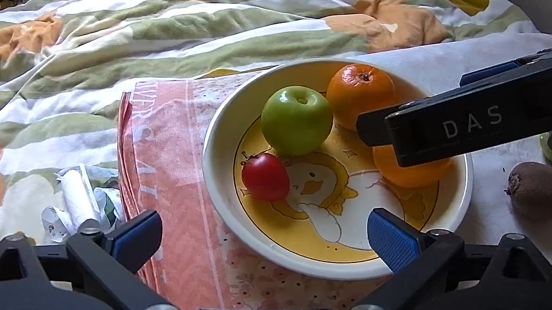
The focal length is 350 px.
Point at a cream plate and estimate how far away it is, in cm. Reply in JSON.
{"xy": [312, 233], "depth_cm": 22.9}
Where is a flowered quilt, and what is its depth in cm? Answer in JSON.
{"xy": [14, 90], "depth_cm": 66.8}
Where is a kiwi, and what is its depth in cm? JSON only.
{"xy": [538, 191], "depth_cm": 20.5}
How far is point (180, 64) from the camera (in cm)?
68.5
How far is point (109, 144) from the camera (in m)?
0.558
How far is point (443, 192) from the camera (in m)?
0.229
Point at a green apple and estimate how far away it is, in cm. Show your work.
Position in the image: (296, 115)
Edges: (270, 145), (321, 95)
Apparent span = √((321 − 270)² + (145 − 95)²) = 71 px
Actual span ≈ 5.2 cm
Distance from the camera = focal length × actual span ÷ apparent span = 350 × 5.2 ÷ 71 = 25.6 cm
